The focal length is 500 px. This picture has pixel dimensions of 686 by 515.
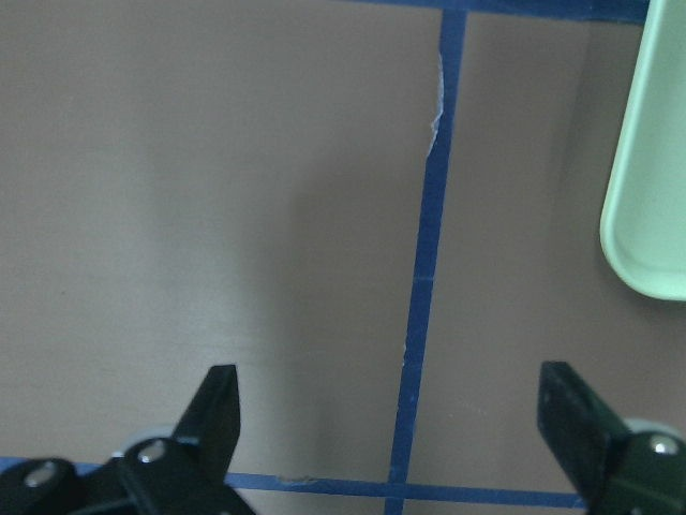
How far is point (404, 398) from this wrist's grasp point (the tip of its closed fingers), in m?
0.097

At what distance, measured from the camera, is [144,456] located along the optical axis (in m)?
0.096

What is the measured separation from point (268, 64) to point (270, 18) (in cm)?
1.7

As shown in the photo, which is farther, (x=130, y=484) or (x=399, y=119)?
(x=399, y=119)

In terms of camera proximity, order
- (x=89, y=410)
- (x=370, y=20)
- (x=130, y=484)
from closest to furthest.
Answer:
(x=130, y=484) < (x=370, y=20) < (x=89, y=410)

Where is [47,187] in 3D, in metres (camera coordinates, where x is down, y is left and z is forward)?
(-0.030, 0.133, 0.219)

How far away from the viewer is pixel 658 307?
0.235 m

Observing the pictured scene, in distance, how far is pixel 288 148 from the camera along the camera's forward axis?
0.702 feet

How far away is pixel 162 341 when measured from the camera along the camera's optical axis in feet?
0.791

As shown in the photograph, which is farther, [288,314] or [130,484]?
[288,314]

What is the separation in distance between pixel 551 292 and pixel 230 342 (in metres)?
0.153

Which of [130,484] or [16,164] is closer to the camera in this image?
[130,484]

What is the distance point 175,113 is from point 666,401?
0.270 meters

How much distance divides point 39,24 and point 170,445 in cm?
18.6

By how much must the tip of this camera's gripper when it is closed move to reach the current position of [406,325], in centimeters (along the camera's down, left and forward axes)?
(-0.6, -1.5, 7.9)

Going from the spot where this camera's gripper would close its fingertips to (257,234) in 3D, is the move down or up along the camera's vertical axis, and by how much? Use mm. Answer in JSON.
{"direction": "up", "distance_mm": 48}

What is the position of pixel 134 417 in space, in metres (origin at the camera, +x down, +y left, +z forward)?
(0.082, 0.110, 0.253)

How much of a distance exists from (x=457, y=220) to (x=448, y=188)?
1.5cm

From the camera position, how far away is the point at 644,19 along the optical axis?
0.198 meters

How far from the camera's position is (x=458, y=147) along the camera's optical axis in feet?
0.701

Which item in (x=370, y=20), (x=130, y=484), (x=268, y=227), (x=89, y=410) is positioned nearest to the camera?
(x=130, y=484)

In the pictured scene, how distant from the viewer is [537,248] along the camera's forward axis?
8.92 inches

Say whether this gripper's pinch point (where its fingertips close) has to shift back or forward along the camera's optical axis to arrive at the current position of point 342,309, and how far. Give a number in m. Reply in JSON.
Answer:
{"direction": "forward", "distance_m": 0.077}

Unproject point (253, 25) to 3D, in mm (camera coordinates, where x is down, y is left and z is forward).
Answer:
(-92, 39, 200)

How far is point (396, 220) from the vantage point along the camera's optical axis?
22.3 cm

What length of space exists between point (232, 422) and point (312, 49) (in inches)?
5.72

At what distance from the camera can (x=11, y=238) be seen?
0.226 meters
